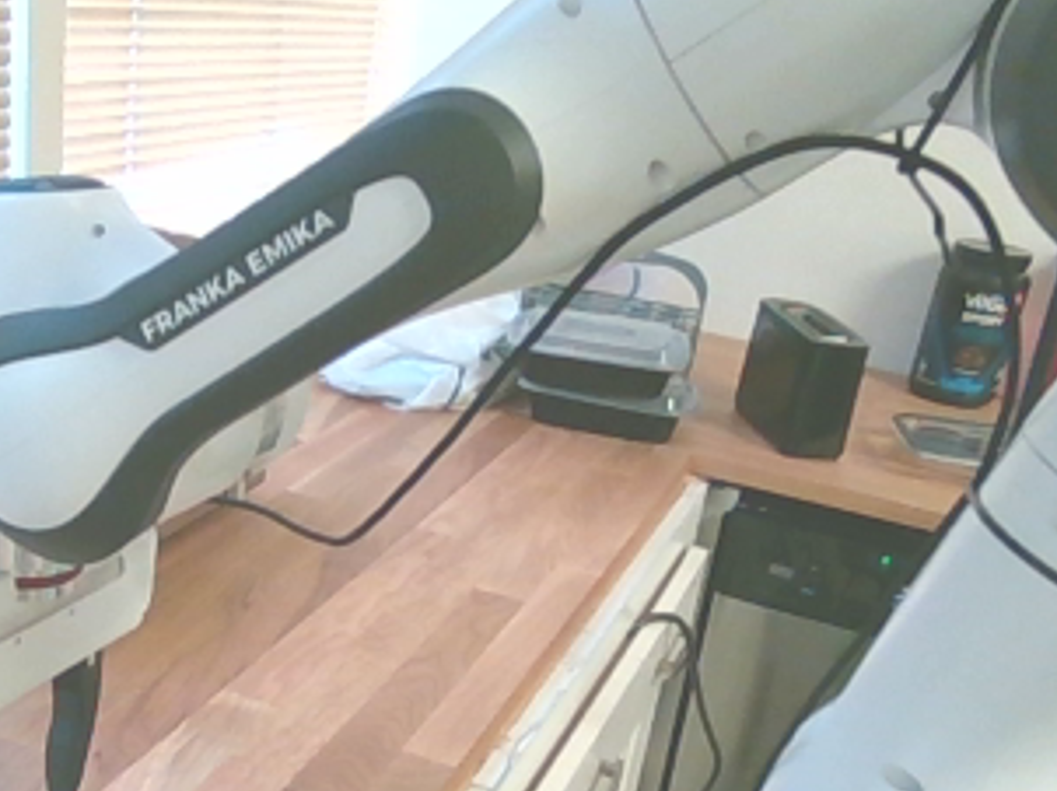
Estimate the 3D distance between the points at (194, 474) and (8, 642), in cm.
18.3
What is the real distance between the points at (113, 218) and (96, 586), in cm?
21.0
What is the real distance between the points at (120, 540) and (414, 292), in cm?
15.2
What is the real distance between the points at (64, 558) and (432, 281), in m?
0.184
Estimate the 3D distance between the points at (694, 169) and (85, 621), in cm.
40.6
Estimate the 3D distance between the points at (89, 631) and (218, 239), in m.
0.313
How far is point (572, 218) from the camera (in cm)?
47.5
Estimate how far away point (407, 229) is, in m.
0.467
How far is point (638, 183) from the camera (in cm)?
47.3
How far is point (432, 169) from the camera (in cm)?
45.9
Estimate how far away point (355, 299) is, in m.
0.477
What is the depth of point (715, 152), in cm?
46.8
